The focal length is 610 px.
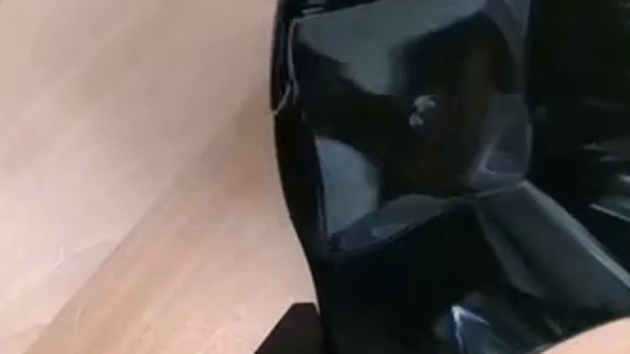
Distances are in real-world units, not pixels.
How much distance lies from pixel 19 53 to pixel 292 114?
0.053 meters

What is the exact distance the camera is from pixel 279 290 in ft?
0.491

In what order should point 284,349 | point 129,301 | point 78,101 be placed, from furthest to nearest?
point 129,301 → point 78,101 → point 284,349

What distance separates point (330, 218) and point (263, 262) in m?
0.029

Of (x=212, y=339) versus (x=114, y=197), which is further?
(x=212, y=339)

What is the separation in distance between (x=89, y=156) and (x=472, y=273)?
85mm

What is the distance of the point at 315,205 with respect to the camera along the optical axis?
0.405ft

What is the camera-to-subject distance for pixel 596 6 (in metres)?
0.127

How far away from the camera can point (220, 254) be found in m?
0.141

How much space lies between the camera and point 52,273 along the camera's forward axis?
0.432 ft

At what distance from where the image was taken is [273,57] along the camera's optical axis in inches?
4.82

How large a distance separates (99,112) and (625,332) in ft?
0.538

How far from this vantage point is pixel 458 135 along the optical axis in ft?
0.428

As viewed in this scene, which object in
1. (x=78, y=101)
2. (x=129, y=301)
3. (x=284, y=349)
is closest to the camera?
(x=284, y=349)

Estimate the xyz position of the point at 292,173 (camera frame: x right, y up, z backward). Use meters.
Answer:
(-0.005, 0.001, -0.124)

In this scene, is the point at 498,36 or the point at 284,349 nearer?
the point at 284,349

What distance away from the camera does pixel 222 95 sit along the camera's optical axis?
126 millimetres

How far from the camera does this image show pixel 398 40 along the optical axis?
12.5 cm

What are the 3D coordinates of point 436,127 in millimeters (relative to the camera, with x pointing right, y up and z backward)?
(25, 10, -129)

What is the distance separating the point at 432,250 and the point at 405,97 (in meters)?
0.033

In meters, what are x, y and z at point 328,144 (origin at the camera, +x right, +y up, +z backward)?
(0.002, 0.006, -0.124)

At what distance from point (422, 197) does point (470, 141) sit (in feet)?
0.050
